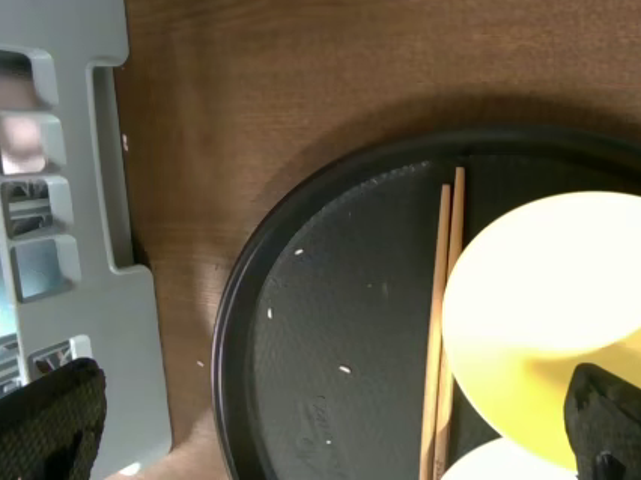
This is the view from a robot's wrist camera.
The remaining forward travel before the fingers are even with the yellow bowl located at x=602, y=262 is 11.5 centimeters.
Aligning the TCP with the yellow bowl located at x=602, y=262 requires a shift to the right.
The left-right offset of the round black tray located at x=322, y=319 with respect to the end effector is 0.8 centimeters left.
